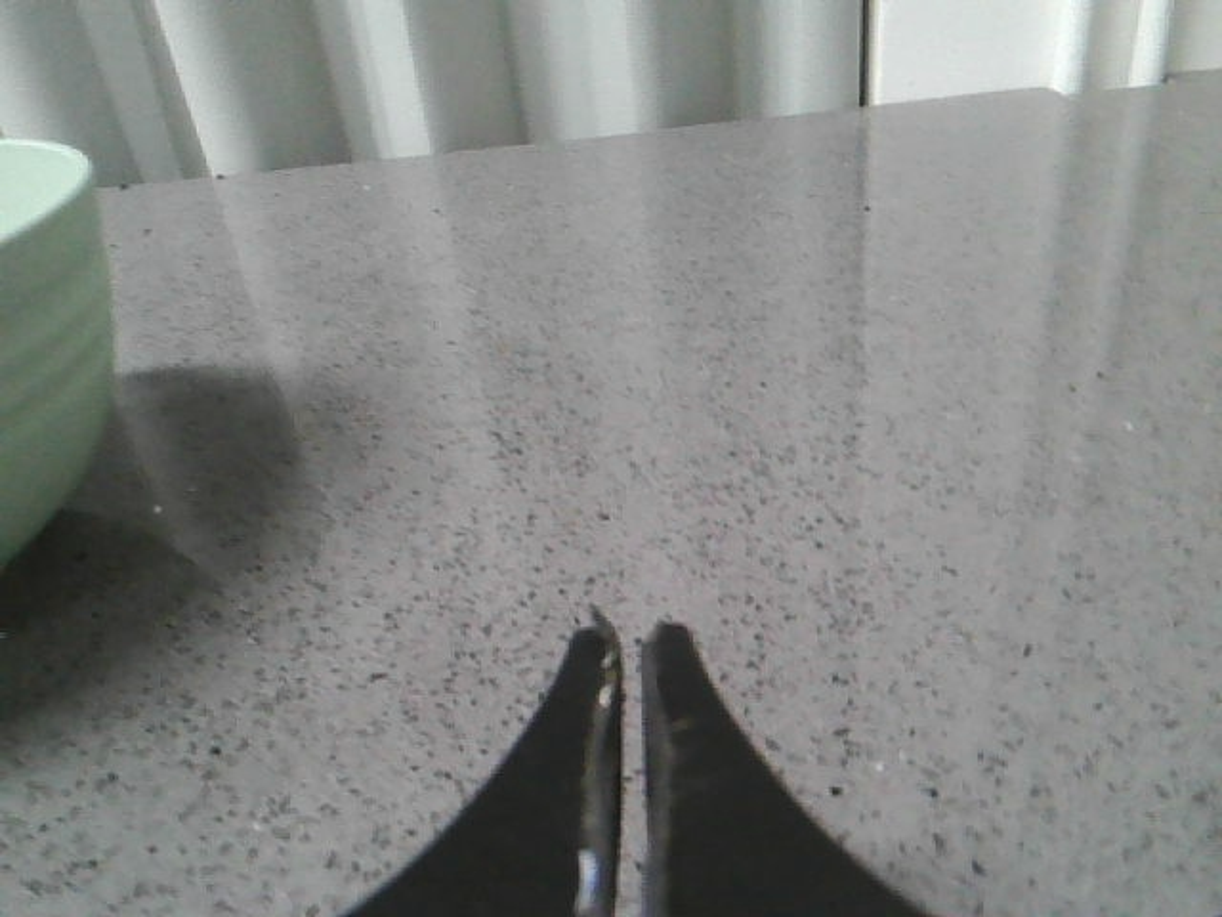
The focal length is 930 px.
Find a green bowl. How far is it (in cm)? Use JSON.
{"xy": [58, 335], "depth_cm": 21.6}
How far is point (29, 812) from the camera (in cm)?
18.8
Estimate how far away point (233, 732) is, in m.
0.20
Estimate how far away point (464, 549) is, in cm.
24.9
